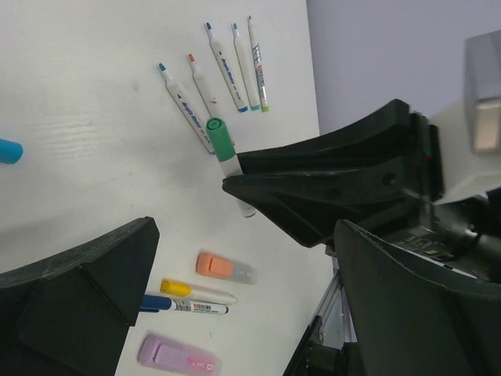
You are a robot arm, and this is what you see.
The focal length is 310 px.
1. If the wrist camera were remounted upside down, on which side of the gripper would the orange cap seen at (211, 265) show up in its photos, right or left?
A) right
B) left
A) right
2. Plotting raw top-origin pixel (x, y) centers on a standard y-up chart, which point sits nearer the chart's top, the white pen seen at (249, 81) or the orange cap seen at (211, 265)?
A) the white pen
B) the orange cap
B) the orange cap
